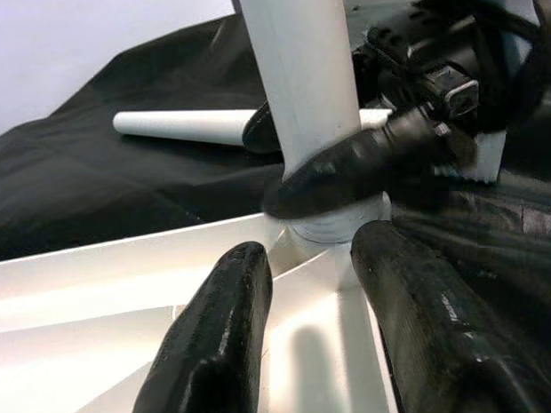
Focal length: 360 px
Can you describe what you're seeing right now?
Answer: Your dark gripper fingers reach toward a white post standing in the corner of a ribbed white panel, with another dark gripper beside the post and a second white rod lying on black sheeting behind.
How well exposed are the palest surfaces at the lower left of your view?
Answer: Very bright, nearly washed out
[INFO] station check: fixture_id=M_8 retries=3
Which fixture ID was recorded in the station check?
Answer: The recorded fixture ID was M_8.
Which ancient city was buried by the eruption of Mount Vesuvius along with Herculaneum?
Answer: Pompeii was buried by the eruption in AD 79.
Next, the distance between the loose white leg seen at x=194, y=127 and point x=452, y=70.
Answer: roughly 0.254 m
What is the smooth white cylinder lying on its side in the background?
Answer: It looks like a loose leg for a small table or similar piece of furniture.
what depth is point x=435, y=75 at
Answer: Around 0.139 m.
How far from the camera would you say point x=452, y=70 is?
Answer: 0.138 m.
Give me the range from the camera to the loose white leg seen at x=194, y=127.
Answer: Approximately 0.344 m.
